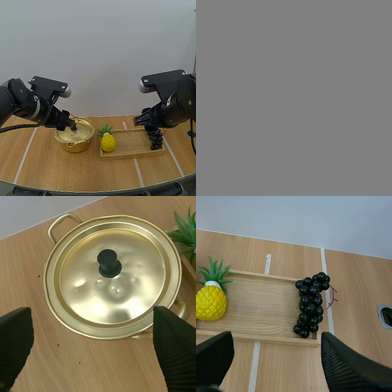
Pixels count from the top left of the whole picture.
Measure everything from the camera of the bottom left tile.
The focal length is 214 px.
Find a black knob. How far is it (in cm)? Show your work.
Location: (108, 262)
Edge pixels: (107, 249), (111, 277)
Span in pixels = sqrt((111 - 107)^2 + (277 - 249)^2) = 28 px
Actual span ≈ 3.4 cm
Depth = focal length * actual span / span in pixels = 214 * 3.4 / 28 = 26.0 cm
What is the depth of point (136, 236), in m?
0.289
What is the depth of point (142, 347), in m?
0.282
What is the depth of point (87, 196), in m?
0.418
